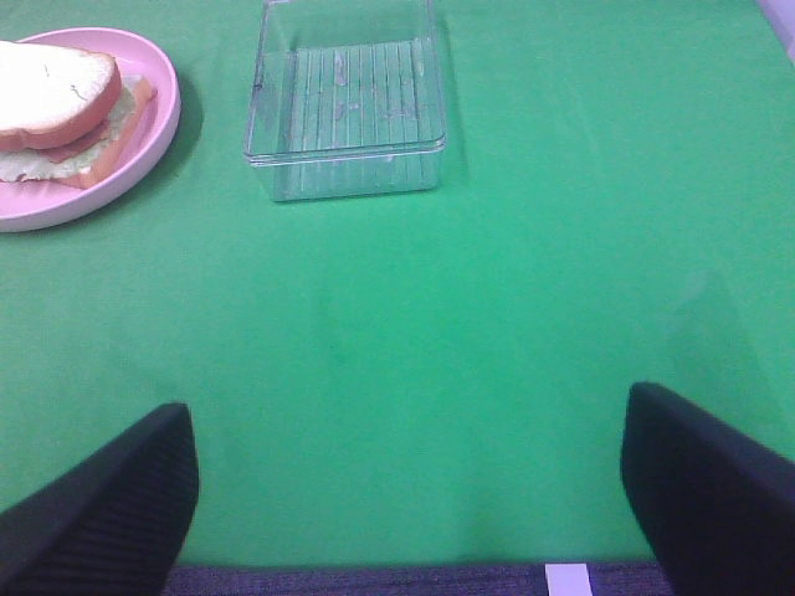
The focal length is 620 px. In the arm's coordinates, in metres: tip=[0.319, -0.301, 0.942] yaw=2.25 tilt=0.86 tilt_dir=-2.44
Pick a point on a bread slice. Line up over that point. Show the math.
Bread slice: at (62, 92)
Going straight down, the gripper lands at: (397, 547)
Error right in the image ~ -0.234 m
Error up in the image ~ 0.296 m
Image right, in the arm's axes = (cos(yaw), sin(yaw)) = (cos(2.25), sin(2.25)) = (-0.628, 0.778)
Image up, in the arm's axes = (-sin(yaw), cos(yaw)) = (-0.778, -0.628)
Move = error right * image right + error up * image up = -0.234 * (-0.628, 0.778) + 0.296 * (-0.778, -0.628) = (-0.083, -0.368) m
Goal = tip + move = (0.319, -0.301) + (-0.083, -0.368) = (0.236, -0.669) m
Distance to move = sqrt((-0.083)**2 + (-0.368)**2) = 0.377 m
Lined up to begin with (within 0.02 m)? 0.377 >= 0.02, so no
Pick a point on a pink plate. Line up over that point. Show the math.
Pink plate: at (31, 205)
Going straight down, the gripper lands at: (397, 547)
Error right in the image ~ -0.257 m
Error up in the image ~ 0.227 m
Image right, in the arm's axes = (cos(yaw), sin(yaw)) = (cos(2.25), sin(2.25)) = (-0.628, 0.778)
Image up, in the arm's axes = (-sin(yaw), cos(yaw)) = (-0.778, -0.628)
Move = error right * image right + error up * image up = -0.257 * (-0.628, 0.778) + 0.227 * (-0.778, -0.628) = (-0.015, -0.343) m
Goal = tip + move = (0.319, -0.301) + (-0.015, -0.343) = (0.304, -0.644) m
Distance to move = sqrt((-0.015)**2 + (-0.343)**2) = 0.343 m
Lined up to begin with (within 0.02 m)? 0.343 >= 0.02, so no
